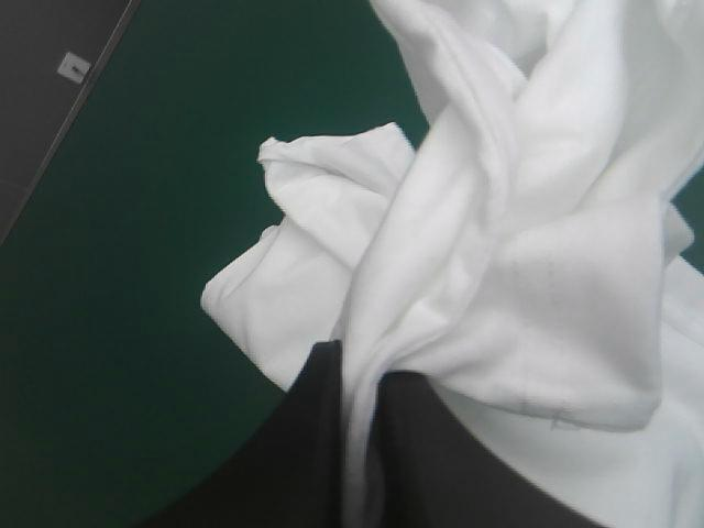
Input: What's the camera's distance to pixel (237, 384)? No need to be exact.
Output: I'd say 38 centimeters.
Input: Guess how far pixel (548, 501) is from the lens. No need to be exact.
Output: 6 centimeters.
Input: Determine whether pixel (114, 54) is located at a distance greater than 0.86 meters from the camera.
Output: Nope
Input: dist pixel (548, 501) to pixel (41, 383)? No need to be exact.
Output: Around 55 centimeters.
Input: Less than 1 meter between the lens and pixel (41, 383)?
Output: Yep
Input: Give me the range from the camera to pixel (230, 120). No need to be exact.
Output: Around 47 centimeters.
